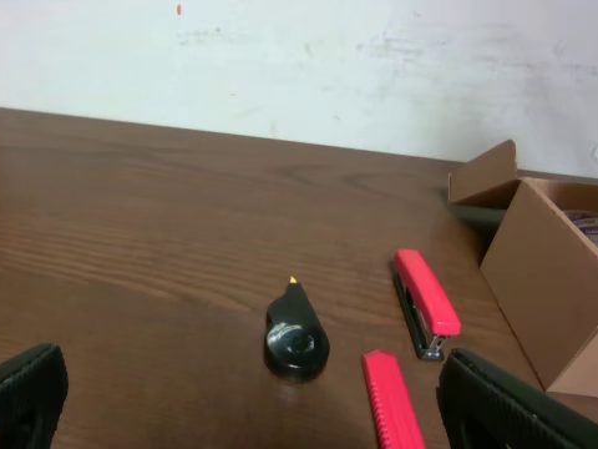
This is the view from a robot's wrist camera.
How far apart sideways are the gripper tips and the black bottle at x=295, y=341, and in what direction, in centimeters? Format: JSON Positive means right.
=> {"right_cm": 3}
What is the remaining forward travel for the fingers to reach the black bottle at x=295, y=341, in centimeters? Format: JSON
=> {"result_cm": 14}
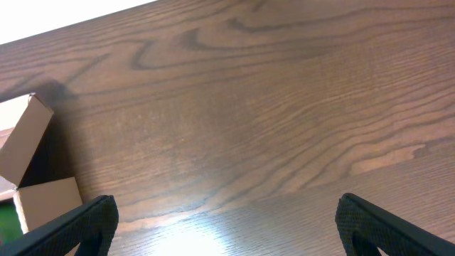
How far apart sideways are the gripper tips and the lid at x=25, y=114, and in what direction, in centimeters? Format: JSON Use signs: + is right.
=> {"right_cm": -27}
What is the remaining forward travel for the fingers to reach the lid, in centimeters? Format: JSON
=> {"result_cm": 21}
